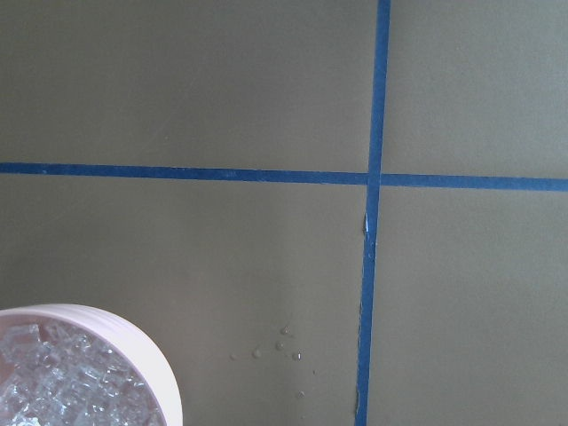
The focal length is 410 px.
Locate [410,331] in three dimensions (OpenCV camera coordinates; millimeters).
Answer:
(107, 102, 349)

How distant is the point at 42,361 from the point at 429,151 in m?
0.36

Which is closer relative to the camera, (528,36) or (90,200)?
(528,36)

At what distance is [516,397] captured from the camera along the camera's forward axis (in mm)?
346

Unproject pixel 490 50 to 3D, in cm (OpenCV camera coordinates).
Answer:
(16.3, -12.8, 32.5)

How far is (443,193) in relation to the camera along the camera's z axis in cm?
33.7

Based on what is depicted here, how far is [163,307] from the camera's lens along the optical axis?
0.37 metres

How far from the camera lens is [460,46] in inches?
12.87

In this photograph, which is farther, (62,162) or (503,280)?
(62,162)

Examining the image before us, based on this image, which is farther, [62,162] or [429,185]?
[62,162]

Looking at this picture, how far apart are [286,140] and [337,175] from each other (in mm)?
52

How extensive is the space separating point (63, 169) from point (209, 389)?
23.6cm

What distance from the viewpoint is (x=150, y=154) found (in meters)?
0.36

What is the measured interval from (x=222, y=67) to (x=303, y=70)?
0.223 feet

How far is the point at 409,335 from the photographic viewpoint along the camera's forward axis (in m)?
0.35

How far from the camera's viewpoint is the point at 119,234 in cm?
36.5

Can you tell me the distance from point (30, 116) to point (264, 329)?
11.03 inches

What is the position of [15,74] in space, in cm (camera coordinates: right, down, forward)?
(-23.9, -12.2, 36.2)

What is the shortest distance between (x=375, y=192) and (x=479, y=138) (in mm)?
93

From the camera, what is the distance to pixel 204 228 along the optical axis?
35.8cm

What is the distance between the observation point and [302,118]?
34.3cm
